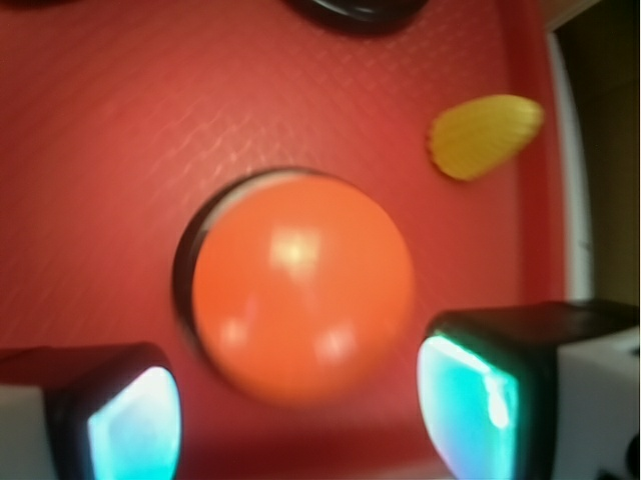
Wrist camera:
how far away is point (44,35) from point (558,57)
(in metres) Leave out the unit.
0.270

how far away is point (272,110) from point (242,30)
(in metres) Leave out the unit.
0.036

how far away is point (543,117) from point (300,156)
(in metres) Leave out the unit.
0.125

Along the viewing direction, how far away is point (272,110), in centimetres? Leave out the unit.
13.2

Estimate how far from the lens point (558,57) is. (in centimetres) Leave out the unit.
18.7

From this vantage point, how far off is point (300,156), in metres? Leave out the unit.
0.133

